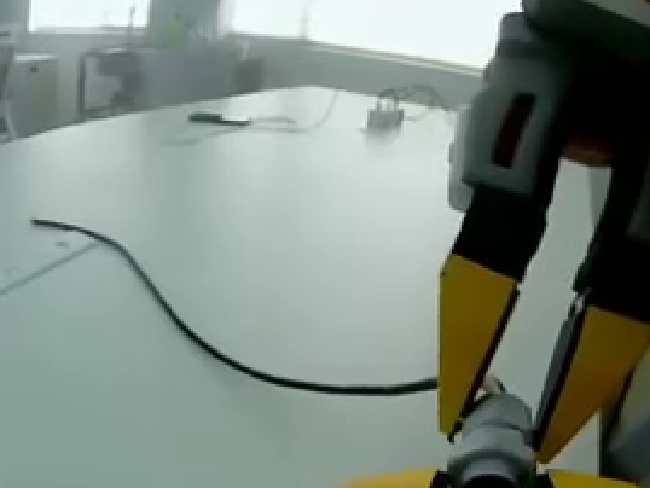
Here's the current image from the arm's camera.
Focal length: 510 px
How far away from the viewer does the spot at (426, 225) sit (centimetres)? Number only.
75
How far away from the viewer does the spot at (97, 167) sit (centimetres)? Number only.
89
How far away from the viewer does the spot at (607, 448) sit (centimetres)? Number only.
32
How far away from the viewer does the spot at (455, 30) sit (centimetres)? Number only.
228
